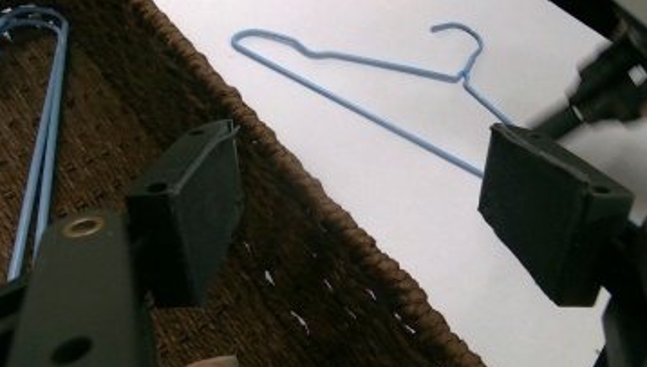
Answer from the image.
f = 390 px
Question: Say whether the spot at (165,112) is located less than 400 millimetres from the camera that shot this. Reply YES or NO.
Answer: YES.

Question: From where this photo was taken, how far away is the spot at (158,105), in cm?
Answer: 22.8 centimetres.

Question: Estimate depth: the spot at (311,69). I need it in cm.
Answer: 34.8 centimetres.

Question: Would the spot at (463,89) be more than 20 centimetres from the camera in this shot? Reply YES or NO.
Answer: YES.

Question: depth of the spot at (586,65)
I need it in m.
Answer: 0.294 metres.

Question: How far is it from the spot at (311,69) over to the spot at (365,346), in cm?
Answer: 25.5 centimetres.

